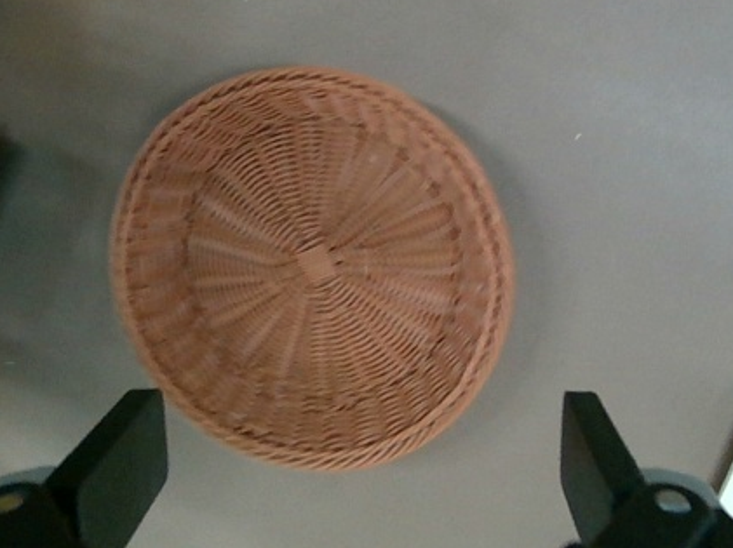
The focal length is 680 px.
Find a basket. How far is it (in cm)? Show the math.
Pixel: (316, 270)
Opposite edges: (165, 120), (459, 414)
Size in pixels = √((459 - 165)² + (414 - 120)²) = 416 px
Real size ≈ 29.3 cm
Depth = focal length · real size / size in pixels = 680 · 29.3 / 416 = 47.9 cm
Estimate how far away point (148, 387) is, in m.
0.57
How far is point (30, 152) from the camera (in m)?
0.55
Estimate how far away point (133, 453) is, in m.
0.13
